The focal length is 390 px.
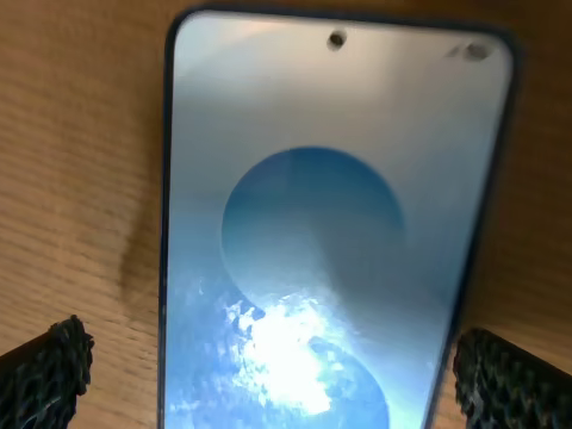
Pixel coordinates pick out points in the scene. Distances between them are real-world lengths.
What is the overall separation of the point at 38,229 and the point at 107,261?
2.2 centimetres

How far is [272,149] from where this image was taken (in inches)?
3.61

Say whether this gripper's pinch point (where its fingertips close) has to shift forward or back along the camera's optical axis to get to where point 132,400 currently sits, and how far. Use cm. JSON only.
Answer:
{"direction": "forward", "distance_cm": 2.3}

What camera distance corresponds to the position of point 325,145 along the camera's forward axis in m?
0.091

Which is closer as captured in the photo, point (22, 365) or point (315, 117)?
point (22, 365)

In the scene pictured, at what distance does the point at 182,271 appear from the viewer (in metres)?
0.102

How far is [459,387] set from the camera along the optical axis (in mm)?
87

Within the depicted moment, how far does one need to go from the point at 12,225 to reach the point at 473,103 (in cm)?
12.5

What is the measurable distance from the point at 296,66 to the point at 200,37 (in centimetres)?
2.3

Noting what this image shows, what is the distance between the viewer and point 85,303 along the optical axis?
0.111 m

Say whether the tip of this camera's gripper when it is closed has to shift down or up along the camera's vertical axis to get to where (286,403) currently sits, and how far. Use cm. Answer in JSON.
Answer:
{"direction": "down", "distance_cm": 1.9}

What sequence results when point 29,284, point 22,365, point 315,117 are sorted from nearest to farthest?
point 22,365 < point 315,117 < point 29,284

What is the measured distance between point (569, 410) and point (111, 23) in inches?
4.68

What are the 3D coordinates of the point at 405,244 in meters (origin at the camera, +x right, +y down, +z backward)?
(0.030, 0.008, -0.097)

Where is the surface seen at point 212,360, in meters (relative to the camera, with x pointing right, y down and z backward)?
(-0.021, 0.041, -0.107)

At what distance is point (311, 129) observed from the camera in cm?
9.1

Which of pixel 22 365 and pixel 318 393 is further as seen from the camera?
pixel 318 393

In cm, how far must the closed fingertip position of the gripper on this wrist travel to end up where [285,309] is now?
1.2

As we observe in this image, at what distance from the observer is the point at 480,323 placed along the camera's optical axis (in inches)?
4.01

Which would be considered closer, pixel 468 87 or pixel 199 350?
pixel 468 87

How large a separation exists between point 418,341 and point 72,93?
110 millimetres

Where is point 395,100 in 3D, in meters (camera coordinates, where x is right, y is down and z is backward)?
(0.025, -0.026, -0.089)

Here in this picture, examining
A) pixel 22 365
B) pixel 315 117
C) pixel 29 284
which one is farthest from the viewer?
pixel 29 284

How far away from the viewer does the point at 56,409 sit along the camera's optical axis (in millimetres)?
74

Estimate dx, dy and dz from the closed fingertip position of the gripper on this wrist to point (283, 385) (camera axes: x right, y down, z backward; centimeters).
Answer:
(0.3, 1.3, -1.2)

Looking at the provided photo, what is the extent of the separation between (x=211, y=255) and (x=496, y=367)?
68mm

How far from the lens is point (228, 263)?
0.100 metres
